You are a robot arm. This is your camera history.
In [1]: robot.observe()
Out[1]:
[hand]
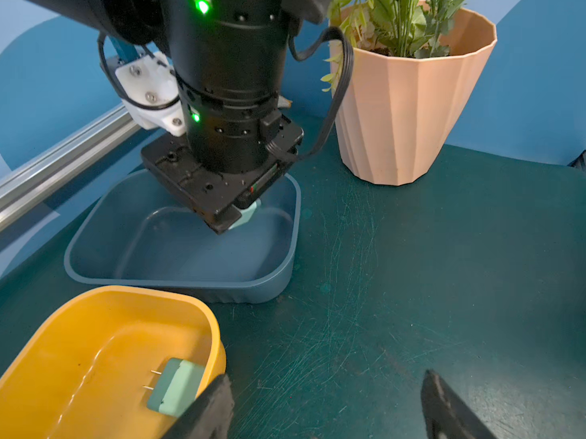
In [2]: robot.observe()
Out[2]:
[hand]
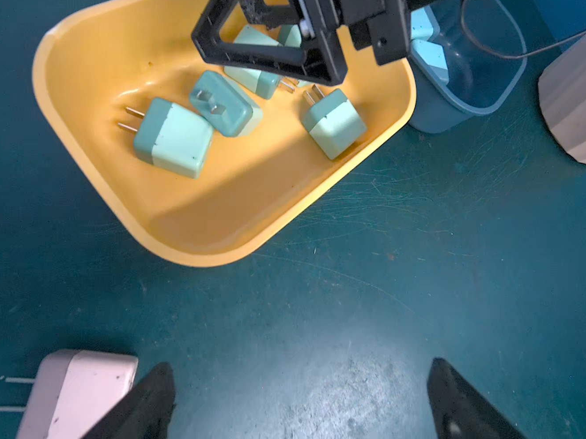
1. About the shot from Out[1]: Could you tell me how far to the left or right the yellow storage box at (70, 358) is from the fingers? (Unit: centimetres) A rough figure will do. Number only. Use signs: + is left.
23
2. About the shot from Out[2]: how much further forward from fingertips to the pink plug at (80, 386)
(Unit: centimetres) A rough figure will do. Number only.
3
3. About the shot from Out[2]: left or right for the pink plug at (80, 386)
left
